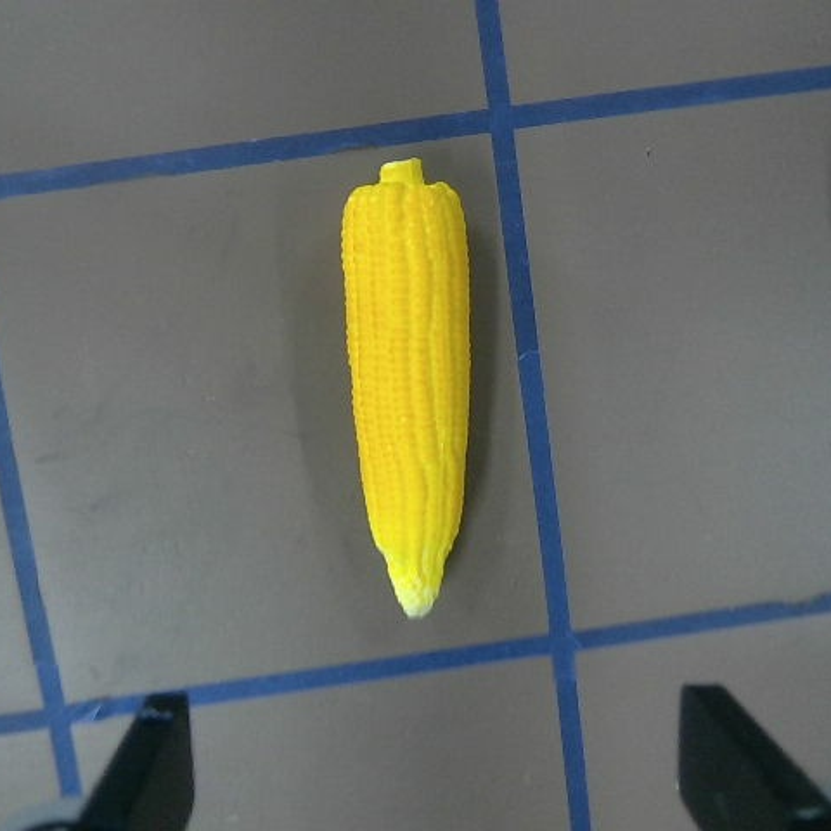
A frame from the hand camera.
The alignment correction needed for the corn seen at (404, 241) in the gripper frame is 0 inches left and 4 inches up.
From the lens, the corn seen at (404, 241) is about 12 inches away.
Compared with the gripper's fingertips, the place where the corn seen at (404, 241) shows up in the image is higher.
